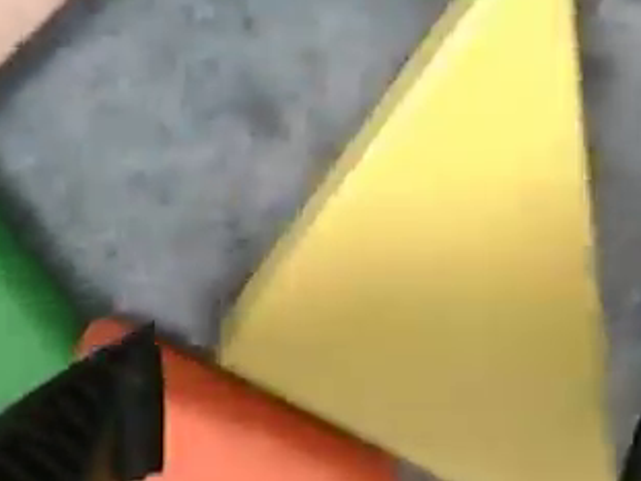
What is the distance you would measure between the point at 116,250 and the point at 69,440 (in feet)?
0.113

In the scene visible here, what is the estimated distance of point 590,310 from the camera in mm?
132

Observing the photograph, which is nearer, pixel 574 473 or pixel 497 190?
pixel 497 190

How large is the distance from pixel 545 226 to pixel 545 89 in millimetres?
19

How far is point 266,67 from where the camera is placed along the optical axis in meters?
0.119

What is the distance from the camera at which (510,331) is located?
5.23 inches

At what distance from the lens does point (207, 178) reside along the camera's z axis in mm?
127

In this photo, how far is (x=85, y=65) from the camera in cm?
11.7

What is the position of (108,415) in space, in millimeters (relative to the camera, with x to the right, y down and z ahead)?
(-25, 21, 110)

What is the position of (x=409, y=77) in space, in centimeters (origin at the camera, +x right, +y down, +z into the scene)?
(1.1, -2.0, 11.7)

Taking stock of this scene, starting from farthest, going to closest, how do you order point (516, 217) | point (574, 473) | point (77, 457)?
1. point (574, 473)
2. point (516, 217)
3. point (77, 457)

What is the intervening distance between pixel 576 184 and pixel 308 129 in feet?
0.112

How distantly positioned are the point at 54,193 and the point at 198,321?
0.029m

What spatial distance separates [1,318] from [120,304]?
18 mm

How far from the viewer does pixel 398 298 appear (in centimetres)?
13.0

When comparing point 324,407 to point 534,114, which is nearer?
point 534,114

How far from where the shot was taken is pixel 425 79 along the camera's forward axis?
11.4cm

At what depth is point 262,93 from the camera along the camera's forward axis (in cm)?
12.1

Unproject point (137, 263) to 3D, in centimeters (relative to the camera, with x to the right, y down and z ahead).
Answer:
(-2.6, 0.3, 13.4)

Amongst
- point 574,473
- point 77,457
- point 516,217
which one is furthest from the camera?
point 574,473

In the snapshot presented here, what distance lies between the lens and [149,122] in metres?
0.122

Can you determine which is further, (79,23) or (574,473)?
(574,473)
